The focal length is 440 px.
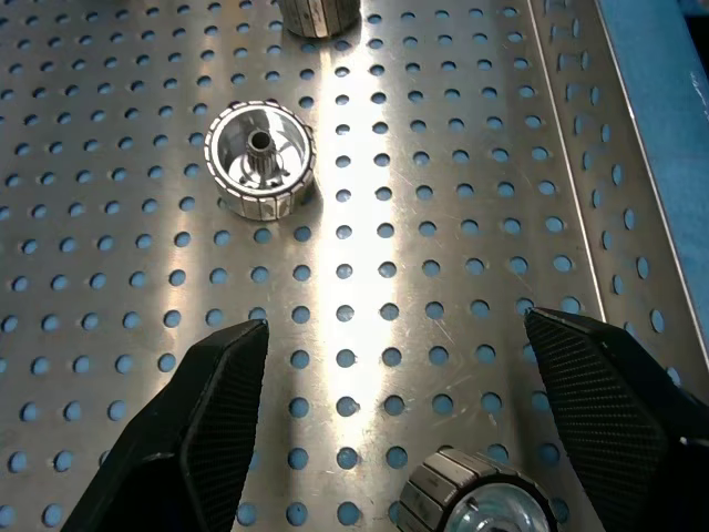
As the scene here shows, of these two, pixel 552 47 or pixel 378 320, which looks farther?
pixel 552 47

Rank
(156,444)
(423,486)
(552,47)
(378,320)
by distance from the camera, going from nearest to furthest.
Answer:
(156,444)
(423,486)
(378,320)
(552,47)

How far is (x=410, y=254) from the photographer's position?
0.479ft

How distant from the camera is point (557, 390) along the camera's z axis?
3.61 inches

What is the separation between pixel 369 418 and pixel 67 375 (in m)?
0.099

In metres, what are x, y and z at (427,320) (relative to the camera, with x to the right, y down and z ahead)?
(0.023, 0.017, 0.139)

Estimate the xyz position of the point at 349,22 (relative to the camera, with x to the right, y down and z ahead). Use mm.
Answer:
(-2, -105, 184)

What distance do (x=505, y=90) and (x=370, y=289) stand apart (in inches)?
3.72

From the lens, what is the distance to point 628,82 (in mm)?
155

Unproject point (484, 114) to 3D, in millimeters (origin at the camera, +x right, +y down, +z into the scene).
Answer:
(48, -58, 162)

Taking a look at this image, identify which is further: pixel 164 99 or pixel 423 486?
pixel 164 99

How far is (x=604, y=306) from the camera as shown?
0.138 meters

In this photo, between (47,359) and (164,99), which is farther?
(164,99)

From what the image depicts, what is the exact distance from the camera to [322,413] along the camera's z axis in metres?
0.131

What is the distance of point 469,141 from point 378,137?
3.3 centimetres

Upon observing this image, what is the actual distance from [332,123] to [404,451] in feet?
0.391

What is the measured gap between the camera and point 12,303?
150 millimetres

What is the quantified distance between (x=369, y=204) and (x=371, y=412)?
0.070m

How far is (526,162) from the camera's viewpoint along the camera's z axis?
15.5 centimetres

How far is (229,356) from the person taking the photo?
0.080 m

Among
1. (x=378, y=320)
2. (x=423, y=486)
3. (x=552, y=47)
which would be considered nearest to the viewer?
(x=423, y=486)

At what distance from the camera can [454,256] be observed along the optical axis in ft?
0.474

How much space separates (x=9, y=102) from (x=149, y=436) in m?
0.191
